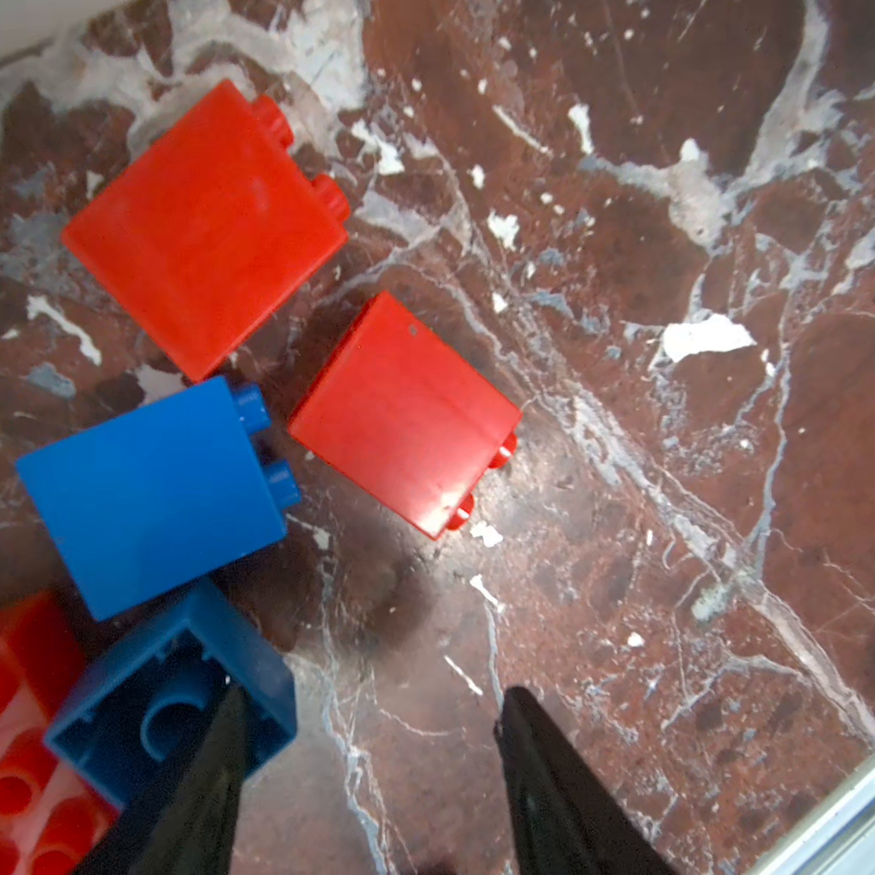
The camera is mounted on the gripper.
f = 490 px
Measuring horizontal pixel position from the image's left edge, is the blue lego at (160, 499) farther from that edge than the long red lego at (402, 417)? no
If the blue lego at (160, 499) tows the long red lego at (402, 417) behind it, which way is the pair heading in the image, left or right? left
